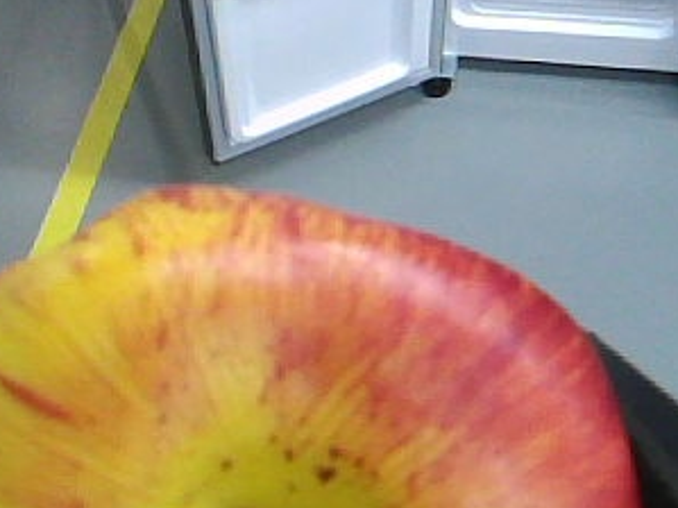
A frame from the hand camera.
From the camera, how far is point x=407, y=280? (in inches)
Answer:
3.7 in, roughly.
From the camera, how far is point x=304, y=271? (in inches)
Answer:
3.7 in, roughly.
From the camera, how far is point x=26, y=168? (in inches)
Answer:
65.5 in, roughly.
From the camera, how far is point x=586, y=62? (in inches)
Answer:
67.9 in, roughly.
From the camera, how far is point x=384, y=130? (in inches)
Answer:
66.4 in, roughly.
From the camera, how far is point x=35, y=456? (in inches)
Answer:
3.5 in, roughly.
